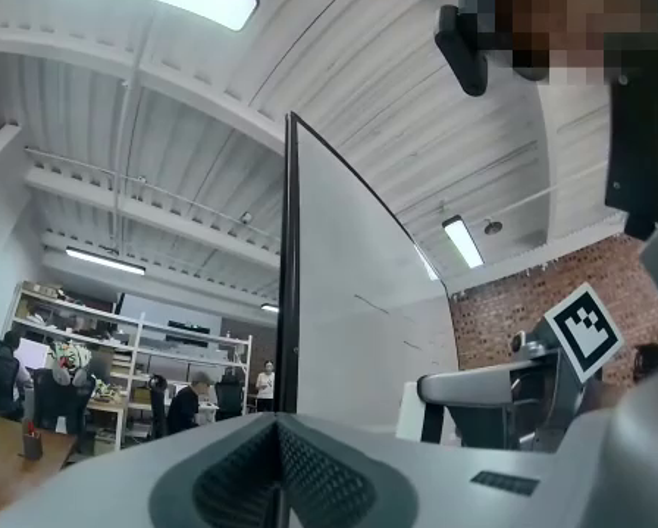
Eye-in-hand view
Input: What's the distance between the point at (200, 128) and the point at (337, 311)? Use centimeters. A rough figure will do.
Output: ~197 cm
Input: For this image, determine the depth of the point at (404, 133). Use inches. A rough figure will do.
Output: 70 in or so.
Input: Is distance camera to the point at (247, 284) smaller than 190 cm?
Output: No.
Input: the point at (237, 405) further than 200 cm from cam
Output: Yes.
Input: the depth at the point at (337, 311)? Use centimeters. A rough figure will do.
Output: About 29 cm from the camera.
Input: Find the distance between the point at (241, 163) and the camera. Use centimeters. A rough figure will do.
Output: 188 cm, roughly.
